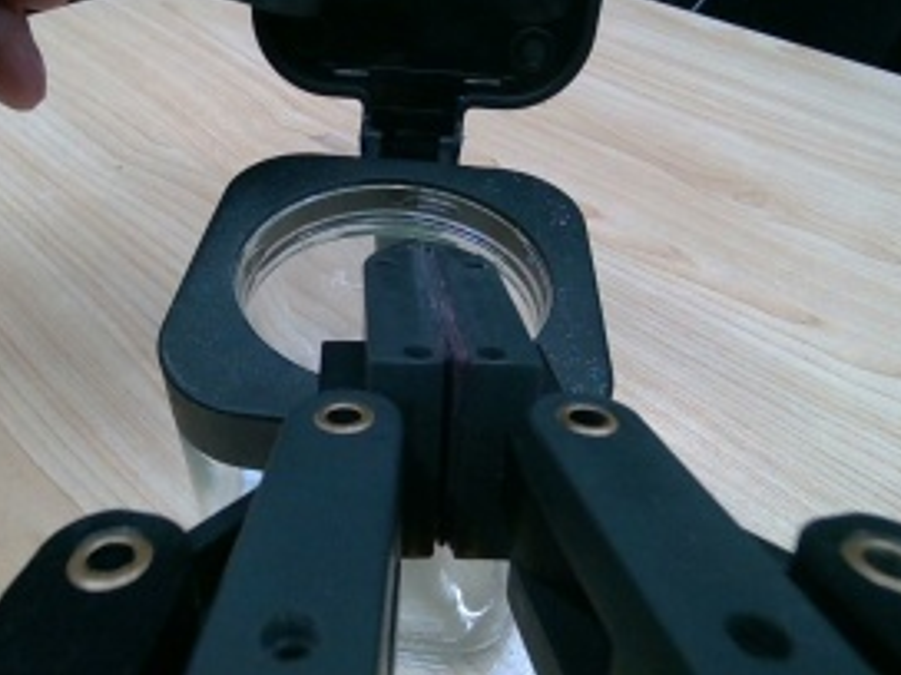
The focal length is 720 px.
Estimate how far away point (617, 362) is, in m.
0.22
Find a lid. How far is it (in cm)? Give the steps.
Pixel: (455, 24)
Edge pixels: (256, 23), (594, 23)
Size in the image = 594 - 256 = 338 px
True size ~ 7.2 cm
Depth = focal length * true size / size in the image = 720 * 7.2 / 338 = 15.3 cm
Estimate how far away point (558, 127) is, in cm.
33.4
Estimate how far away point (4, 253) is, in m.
0.26
